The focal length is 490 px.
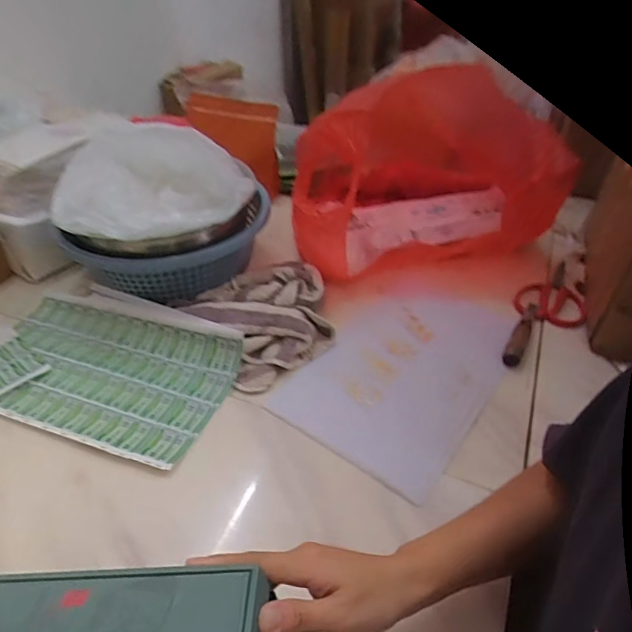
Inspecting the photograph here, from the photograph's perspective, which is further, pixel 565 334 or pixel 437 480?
pixel 565 334

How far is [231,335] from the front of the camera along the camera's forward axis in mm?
624

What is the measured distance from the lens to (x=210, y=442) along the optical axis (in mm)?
540

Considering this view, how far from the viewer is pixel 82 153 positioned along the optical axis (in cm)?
62.7

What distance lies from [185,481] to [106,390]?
175mm

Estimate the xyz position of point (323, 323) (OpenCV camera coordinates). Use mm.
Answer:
(11, 11, 669)

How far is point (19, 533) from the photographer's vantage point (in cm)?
47.2

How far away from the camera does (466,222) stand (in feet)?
2.872

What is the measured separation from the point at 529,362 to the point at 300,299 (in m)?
0.317

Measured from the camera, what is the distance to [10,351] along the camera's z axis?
656 millimetres

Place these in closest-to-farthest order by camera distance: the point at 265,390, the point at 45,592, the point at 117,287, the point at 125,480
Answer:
the point at 45,592, the point at 125,480, the point at 265,390, the point at 117,287

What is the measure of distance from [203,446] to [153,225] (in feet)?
0.899

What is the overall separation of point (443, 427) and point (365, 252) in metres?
0.300

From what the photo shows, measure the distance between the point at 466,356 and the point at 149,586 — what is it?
1.565 feet

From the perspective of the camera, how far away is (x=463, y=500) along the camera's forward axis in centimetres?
50.0

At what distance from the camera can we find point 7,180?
752 millimetres

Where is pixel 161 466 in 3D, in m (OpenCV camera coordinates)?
(-0.164, 0.159, 0.517)

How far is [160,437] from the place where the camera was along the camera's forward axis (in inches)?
21.77

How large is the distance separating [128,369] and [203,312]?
0.119 m

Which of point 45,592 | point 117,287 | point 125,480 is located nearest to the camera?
point 45,592

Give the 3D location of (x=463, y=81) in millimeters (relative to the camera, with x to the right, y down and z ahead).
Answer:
(236, -376, 784)

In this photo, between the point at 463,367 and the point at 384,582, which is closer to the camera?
the point at 384,582

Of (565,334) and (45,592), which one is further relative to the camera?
(565,334)
